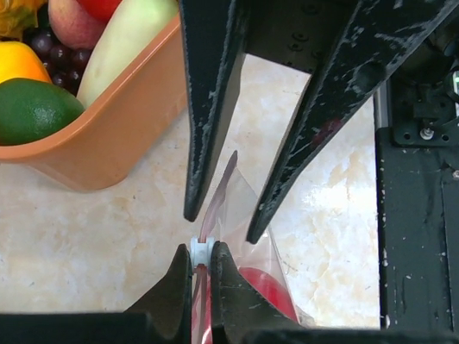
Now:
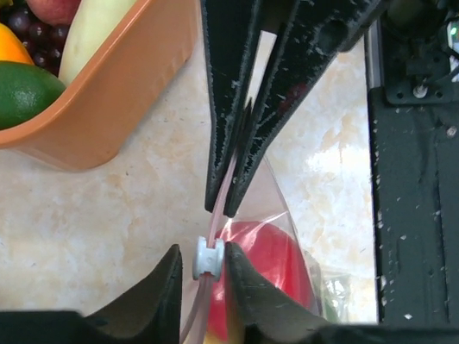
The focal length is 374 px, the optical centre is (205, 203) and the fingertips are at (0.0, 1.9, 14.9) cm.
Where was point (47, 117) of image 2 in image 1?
[65, 135]
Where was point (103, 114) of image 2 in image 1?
[118, 136]
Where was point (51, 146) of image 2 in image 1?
[63, 165]
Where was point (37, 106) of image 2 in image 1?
[56, 124]
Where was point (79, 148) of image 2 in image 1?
[90, 169]
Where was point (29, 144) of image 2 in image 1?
[43, 160]
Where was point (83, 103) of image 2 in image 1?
[100, 124]
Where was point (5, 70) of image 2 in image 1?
[27, 87]
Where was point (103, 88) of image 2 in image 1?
[120, 111]
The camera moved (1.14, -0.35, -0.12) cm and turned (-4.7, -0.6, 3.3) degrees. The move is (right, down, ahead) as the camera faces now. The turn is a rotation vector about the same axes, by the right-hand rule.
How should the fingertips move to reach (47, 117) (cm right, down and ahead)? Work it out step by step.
In image 1: (65, 135)
Lens distortion: small, but the shift is too small to rely on once the turn is undone
Depth ≈ 24.5 cm
Right of the camera = (x - centre x) · depth / focal length = (47 - 205) · 24.5 / 374 = -10.4 cm
Down from the camera = (y - centre y) · depth / focal length = (117 - 203) · 24.5 / 374 = -5.6 cm
From the fingertips = (right, down, depth) - fingertips = (-10.4, -5.6, 24.5) - (0.0, 1.9, 14.9) = (-10.4, -7.5, 9.6) cm
Between the fingers? no
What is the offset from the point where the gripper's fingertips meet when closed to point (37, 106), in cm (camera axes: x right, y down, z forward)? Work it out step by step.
In image 1: (56, 124)
Lens distortion: small
With the camera's turn undone = (56, 124) rotated by (4.7, 0.6, -3.3) degrees = (52, 101)
Shift in x = 52 - 37 = 15 px
Pixels from centre = 52 - 205 = -153 px
Depth = (focal length · move right - pixels from centre · move ahead) / shift = (374 · 1.14 - (-153) · (-0.12)) / 15 = (426.36 - 18.36) / 15 = 408 / 15 = 27.2 cm
Right of the camera = (x - centre x) · depth / focal length = (37 - 205) · 27.2 / 374 = -12.2 cm
Down from the camera = (y - centre y) · depth / focal length = (106 - 203) · 27.2 / 374 = -7.1 cm
From the fingertips = (right, down, depth) - fingertips = (-12.2, -7.1, 27.2) - (0.0, 1.9, 14.9) = (-12.2, -9.0, 12.3) cm
Between the fingers? no
